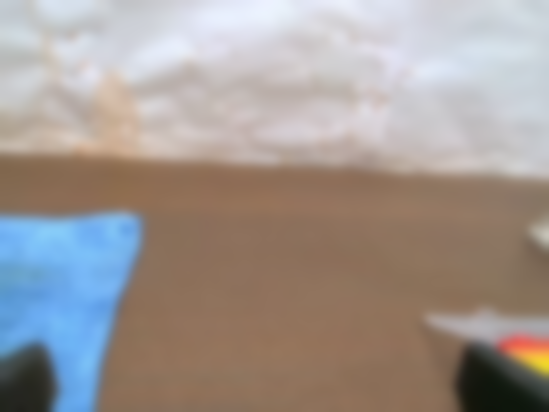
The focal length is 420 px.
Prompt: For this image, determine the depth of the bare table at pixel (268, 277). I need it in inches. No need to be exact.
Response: 16 inches

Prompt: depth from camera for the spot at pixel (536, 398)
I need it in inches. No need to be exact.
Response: 3 inches

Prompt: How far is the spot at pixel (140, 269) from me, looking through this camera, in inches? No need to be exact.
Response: 15 inches

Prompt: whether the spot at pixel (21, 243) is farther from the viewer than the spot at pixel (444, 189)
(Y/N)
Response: N

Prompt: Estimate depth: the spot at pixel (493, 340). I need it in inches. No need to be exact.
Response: 14 inches

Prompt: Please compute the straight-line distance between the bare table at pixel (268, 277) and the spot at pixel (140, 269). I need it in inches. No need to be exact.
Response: 5 inches

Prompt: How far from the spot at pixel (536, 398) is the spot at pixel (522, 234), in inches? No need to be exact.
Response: 21 inches

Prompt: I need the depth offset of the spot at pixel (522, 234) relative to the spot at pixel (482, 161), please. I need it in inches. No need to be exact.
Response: -6 inches

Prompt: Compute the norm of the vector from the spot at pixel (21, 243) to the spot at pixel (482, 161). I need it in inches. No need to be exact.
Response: 26 inches

